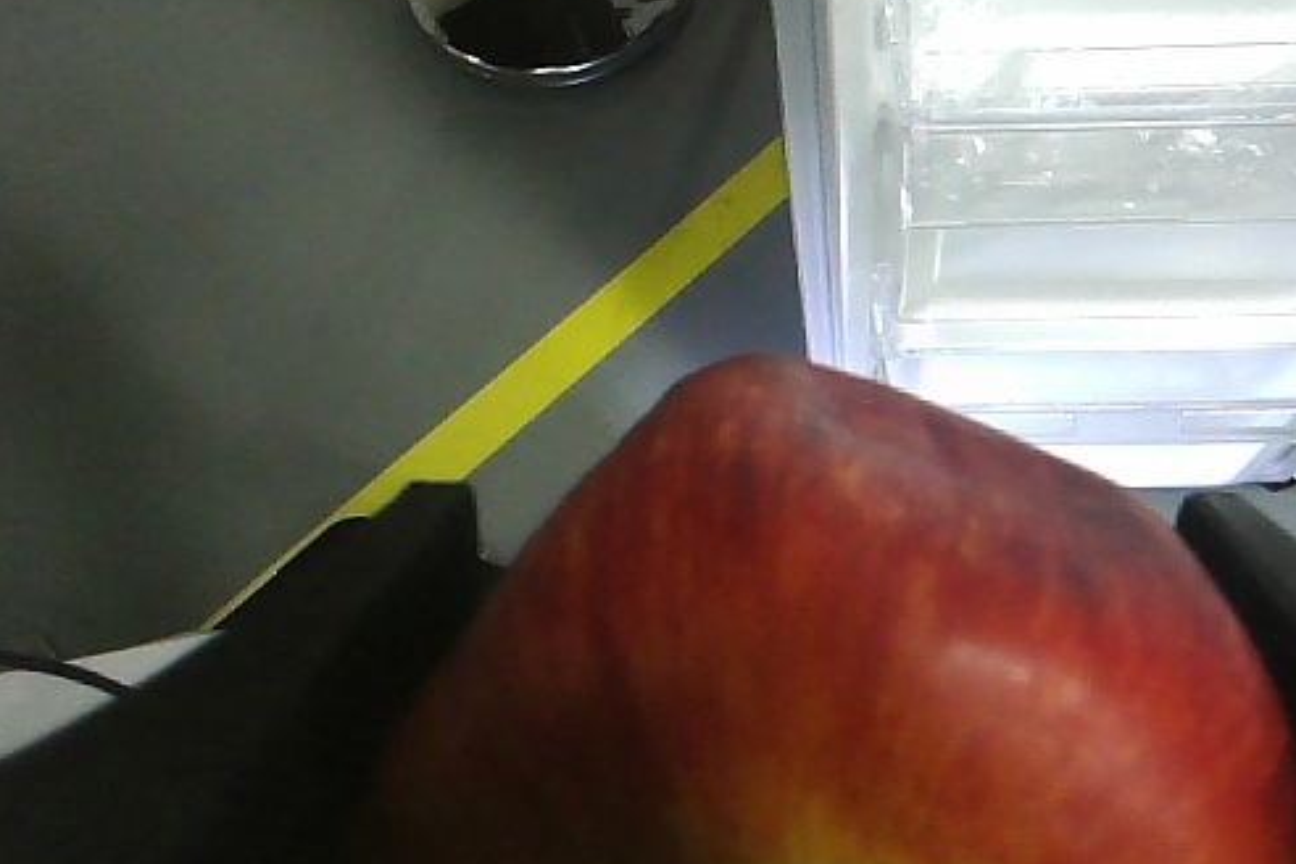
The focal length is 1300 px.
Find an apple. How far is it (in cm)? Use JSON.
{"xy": [844, 659], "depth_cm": 7.8}
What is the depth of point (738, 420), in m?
0.092
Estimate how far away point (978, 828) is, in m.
0.076
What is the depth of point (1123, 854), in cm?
7.7
